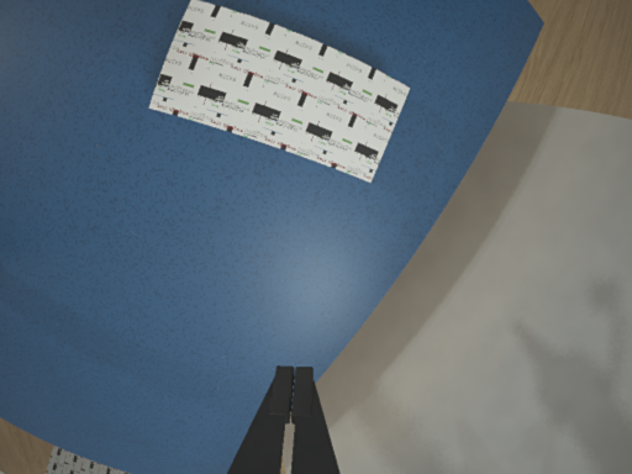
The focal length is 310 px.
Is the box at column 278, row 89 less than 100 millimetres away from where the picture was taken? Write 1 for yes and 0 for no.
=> 0
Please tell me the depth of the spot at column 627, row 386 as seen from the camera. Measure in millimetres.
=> Estimated at 236 millimetres.
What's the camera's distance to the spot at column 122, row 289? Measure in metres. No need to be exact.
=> The depth is 0.34 metres.
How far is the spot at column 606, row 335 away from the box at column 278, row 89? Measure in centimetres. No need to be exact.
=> They're about 54 centimetres apart.
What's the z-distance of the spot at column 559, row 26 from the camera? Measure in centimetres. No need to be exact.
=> 106 centimetres from the camera.
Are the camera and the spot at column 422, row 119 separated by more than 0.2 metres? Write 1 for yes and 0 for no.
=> 1
